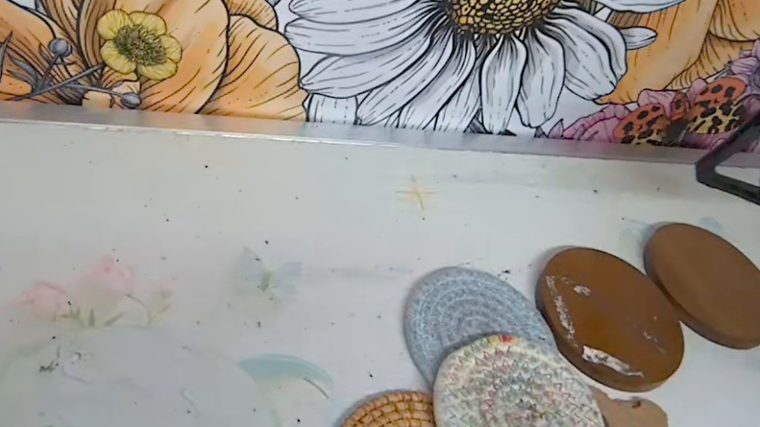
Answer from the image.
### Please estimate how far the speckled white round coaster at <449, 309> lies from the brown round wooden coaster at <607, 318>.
Looks like 0.120 m.

